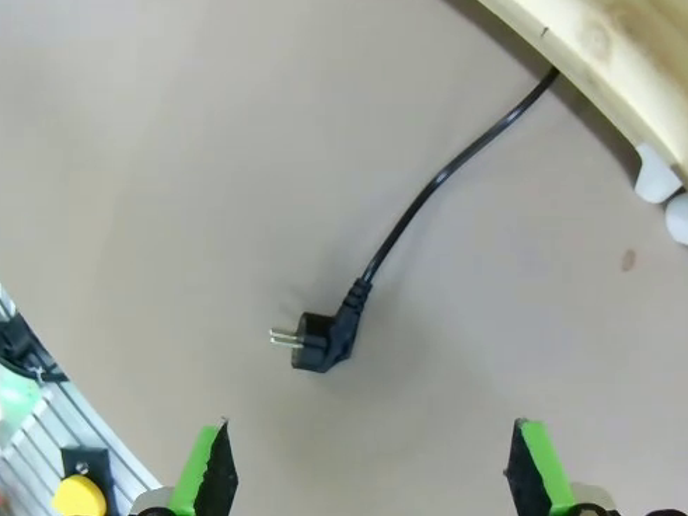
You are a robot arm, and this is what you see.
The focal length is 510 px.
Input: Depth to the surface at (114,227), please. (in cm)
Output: about 35.3cm
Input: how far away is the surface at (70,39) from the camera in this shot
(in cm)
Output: about 36.9cm
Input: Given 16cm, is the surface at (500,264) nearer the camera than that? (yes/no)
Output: no
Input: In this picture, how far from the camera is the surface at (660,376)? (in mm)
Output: about 312mm
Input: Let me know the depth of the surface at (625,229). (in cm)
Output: about 32.2cm
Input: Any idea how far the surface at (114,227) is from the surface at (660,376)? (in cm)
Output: about 41.7cm
